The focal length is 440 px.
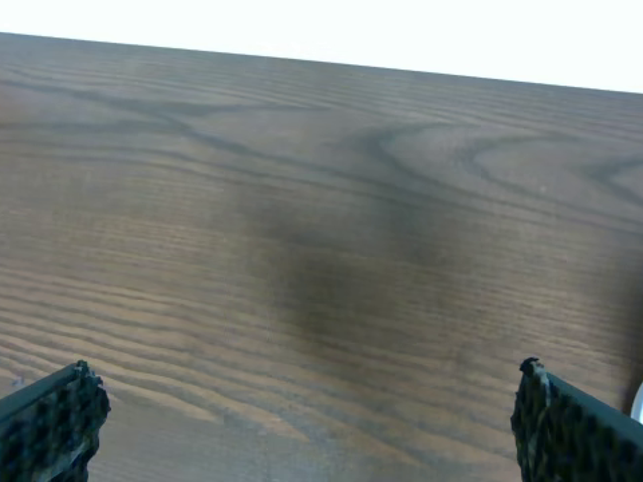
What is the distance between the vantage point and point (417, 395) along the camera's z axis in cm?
29.6

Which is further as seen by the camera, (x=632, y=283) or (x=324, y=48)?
(x=324, y=48)

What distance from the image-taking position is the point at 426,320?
31.9cm

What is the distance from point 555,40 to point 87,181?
434 mm

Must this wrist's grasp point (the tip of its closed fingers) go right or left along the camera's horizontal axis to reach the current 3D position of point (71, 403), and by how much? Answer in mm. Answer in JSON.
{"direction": "left", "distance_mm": 47}

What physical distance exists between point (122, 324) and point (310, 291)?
144 millimetres

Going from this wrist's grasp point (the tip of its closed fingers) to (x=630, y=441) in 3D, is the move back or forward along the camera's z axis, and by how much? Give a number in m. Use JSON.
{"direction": "back", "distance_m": 0.029}

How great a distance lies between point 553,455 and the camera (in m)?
0.085

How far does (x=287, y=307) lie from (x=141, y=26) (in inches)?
13.49

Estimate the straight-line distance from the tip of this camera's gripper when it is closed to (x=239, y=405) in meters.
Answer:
0.223

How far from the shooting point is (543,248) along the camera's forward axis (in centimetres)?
34.3

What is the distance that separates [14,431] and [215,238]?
291 mm

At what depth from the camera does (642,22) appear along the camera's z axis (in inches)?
14.03

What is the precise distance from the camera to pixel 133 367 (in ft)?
1.016

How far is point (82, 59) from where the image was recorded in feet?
1.509

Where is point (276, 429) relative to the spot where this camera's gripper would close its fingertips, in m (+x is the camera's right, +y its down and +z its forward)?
(-0.027, 0.092, 0.194)

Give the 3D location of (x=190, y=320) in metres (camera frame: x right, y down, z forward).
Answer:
(-0.098, 0.060, 0.324)

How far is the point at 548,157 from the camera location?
0.382 meters

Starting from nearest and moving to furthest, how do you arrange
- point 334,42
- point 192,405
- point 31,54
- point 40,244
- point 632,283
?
1. point 192,405
2. point 632,283
3. point 40,244
4. point 334,42
5. point 31,54

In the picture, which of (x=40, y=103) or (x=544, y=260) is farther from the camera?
(x=40, y=103)

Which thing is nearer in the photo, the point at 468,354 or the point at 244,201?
the point at 468,354

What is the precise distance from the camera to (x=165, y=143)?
0.403m

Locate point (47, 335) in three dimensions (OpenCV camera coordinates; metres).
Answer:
(-0.207, 0.071, 0.322)

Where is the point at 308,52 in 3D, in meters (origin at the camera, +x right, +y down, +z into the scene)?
(-0.013, -0.192, 0.442)

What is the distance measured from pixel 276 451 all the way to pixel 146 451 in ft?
0.285

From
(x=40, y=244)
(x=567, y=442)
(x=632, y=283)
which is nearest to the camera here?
(x=567, y=442)

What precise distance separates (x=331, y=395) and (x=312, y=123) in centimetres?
24.2
